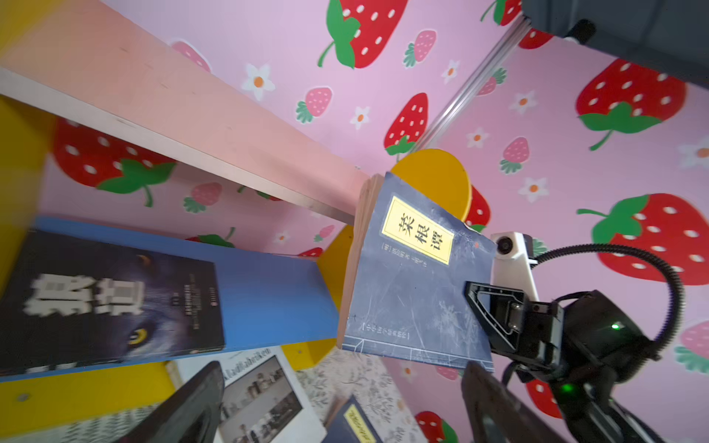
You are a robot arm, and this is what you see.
> How far should the hand move laterally to line up with the blue board @ 279,309?
That's 11.9 centimetres to the left.
> is the white book left of the jaws
(yes/no)
yes
> Forward gap along the tool axis between gripper tips and the blue board @ 279,309?
30.0 centimetres or so.
